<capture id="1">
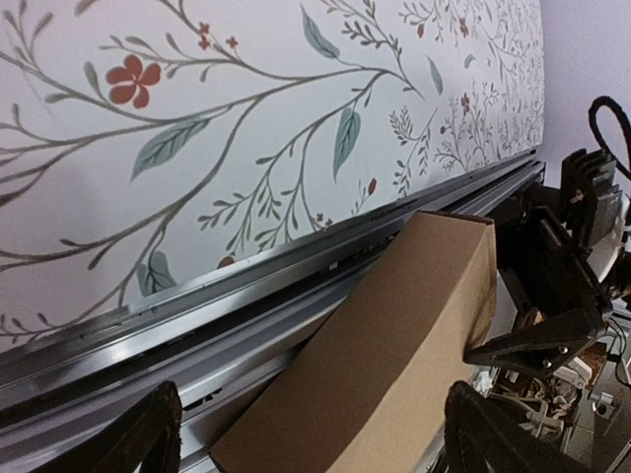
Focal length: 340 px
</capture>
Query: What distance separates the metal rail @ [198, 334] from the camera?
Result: approximately 13.3 centimeters
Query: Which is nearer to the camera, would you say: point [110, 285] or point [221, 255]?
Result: point [110, 285]
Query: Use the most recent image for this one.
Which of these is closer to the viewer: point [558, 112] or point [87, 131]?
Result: point [87, 131]
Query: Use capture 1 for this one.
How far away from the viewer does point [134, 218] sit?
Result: approximately 9.0 centimeters
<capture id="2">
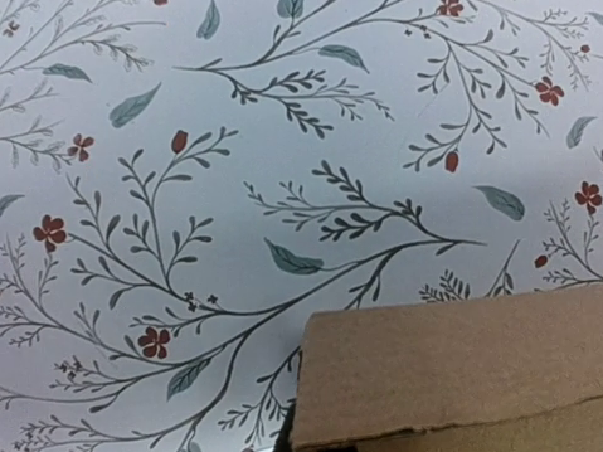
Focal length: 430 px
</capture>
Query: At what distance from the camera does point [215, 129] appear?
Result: approximately 19.9 centimeters
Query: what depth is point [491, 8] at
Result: approximately 20.8 centimeters
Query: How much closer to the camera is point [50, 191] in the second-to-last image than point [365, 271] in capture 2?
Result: 12.4 centimeters
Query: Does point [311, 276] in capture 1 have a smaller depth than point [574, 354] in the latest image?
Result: no
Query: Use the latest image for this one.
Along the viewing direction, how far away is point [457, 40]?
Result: approximately 20.5 centimeters
